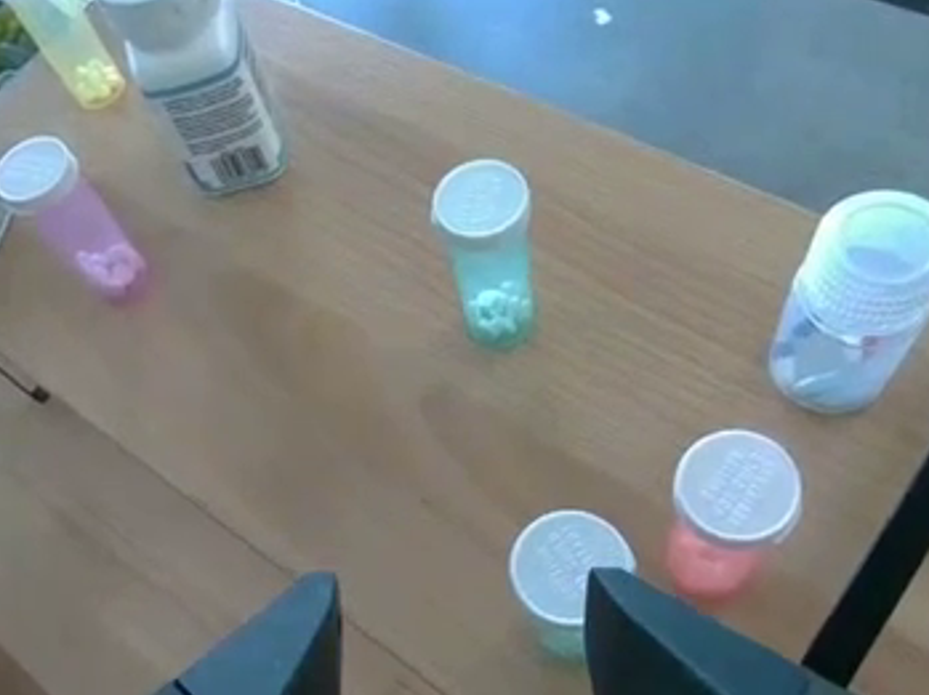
Input: If the gripper fingers can only open to 0.4 in, is the pink bottle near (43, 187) narrow enough to fit between them? Answer yes or no.
Output: No.
Input: Horizontal direction for moving the pink bottle to the ribbed white cap near (877, 267)? (left/right)
Output: right
